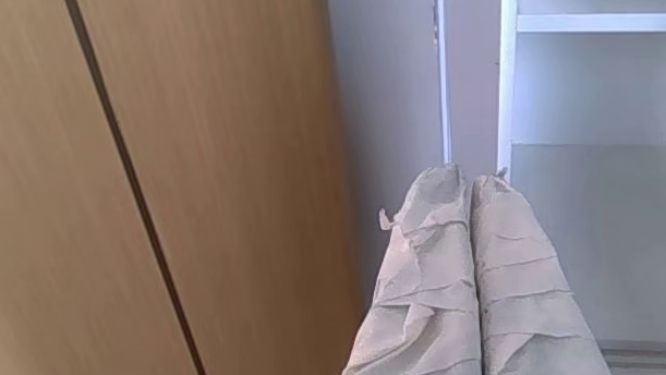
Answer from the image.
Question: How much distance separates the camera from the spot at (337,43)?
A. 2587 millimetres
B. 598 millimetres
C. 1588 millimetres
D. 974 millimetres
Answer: B

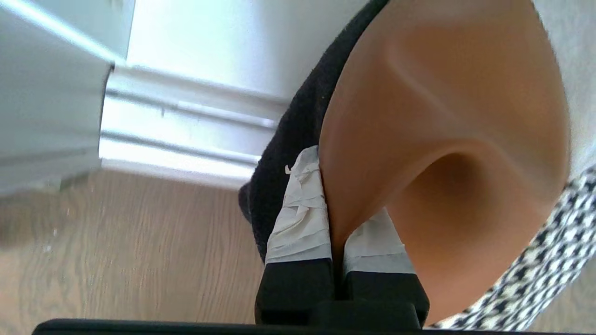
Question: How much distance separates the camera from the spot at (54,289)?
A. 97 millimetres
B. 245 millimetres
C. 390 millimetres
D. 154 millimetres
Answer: C

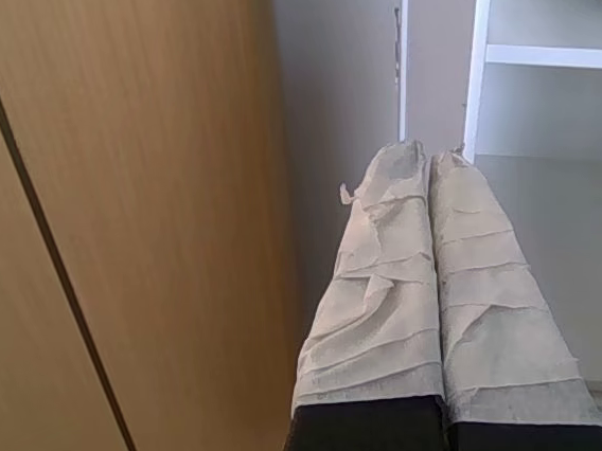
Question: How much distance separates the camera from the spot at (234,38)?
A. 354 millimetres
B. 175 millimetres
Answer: A

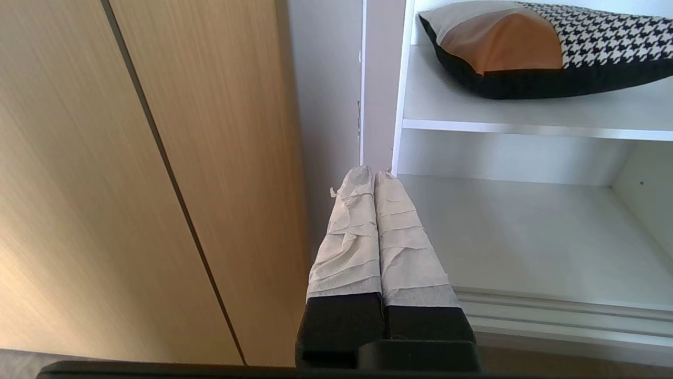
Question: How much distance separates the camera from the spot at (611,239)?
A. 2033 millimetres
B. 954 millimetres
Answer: B

